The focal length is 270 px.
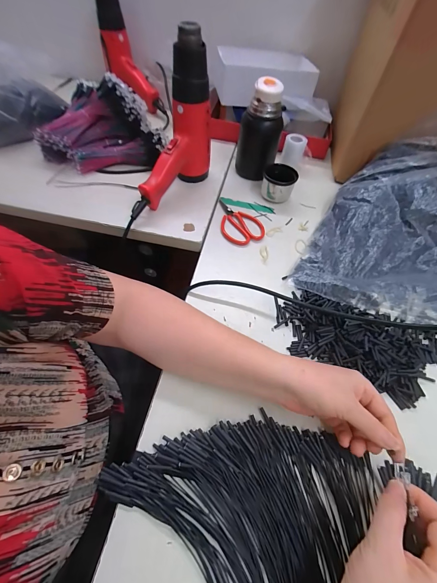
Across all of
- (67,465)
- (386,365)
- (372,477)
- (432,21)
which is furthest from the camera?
(432,21)

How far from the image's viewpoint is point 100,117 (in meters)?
0.566

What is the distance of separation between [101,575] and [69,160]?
0.675 meters

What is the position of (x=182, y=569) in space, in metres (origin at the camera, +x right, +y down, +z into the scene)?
(-0.033, 0.255, 0.245)

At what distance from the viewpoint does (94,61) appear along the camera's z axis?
0.760 m

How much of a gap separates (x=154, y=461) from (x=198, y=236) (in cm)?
35.0

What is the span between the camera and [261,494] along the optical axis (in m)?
0.274

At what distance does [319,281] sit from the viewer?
41.8 centimetres

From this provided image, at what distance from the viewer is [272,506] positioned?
10.62 inches

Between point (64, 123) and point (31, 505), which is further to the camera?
point (64, 123)

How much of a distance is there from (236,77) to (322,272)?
2.153 ft

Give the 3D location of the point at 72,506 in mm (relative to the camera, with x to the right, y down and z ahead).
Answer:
(-152, 224, 278)

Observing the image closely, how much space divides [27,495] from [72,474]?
4.7cm

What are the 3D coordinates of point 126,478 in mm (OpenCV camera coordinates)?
(-94, 190, 272)

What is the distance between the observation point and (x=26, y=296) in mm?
234

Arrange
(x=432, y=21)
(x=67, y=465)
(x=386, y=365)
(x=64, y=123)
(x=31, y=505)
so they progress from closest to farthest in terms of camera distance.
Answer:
(x=31, y=505)
(x=67, y=465)
(x=386, y=365)
(x=432, y=21)
(x=64, y=123)

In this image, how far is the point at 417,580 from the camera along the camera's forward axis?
193 millimetres

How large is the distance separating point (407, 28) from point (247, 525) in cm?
68.8

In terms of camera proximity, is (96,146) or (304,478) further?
(96,146)

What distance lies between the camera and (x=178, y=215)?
0.523 m

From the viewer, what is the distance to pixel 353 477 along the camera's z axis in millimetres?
294

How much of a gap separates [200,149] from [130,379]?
1.540 feet

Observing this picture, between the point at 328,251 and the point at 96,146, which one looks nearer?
the point at 328,251
